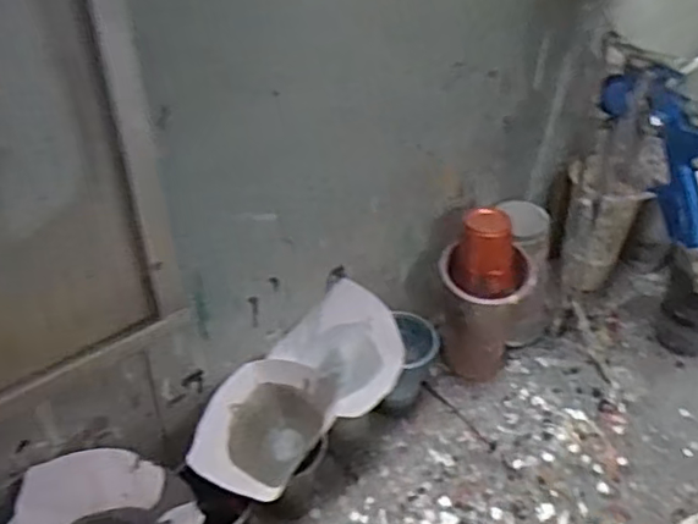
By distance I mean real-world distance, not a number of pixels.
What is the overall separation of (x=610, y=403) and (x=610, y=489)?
10.2 cm

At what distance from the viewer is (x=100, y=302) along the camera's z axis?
38.7 centimetres

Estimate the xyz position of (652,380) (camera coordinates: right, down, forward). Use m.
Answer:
(0.342, 0.134, 0.802)

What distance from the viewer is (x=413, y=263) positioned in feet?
2.468

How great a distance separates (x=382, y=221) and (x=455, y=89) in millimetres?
137

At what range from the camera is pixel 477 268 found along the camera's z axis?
2.307ft

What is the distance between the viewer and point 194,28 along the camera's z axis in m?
0.436

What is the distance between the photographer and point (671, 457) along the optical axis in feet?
2.404

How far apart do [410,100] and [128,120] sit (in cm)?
32.0

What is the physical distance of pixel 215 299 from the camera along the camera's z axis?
582 millimetres

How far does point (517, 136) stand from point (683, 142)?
186mm

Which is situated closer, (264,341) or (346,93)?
(346,93)

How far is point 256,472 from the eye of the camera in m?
0.631

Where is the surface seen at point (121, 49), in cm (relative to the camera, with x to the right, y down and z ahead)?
(-9.3, -8.8, 30.1)

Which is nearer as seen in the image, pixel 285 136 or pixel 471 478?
pixel 285 136

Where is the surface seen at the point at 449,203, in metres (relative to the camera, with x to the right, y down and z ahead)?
(0.102, -0.060, 0.731)

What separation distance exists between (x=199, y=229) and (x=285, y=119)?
101 mm

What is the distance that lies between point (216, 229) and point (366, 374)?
9.23 inches

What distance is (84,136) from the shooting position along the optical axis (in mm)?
330

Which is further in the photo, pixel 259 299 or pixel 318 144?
pixel 259 299

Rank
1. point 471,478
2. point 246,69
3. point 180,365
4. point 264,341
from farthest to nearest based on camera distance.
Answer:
1. point 471,478
2. point 264,341
3. point 180,365
4. point 246,69

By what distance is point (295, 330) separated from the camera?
67.9 cm

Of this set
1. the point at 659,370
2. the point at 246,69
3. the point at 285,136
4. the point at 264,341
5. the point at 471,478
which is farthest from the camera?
the point at 659,370
